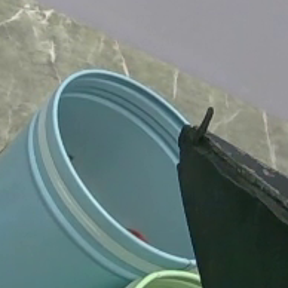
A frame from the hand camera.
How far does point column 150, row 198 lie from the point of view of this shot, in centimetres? Maybe 34.2 cm.
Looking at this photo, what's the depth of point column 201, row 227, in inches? Around 5.4 in.
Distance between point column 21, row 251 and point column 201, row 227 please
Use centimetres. Roughly 14.8 cm.
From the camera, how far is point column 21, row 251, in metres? That's 0.266 m.
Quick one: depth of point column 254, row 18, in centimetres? It's roughly 68.3 cm from the lens.
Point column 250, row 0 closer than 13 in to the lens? No.
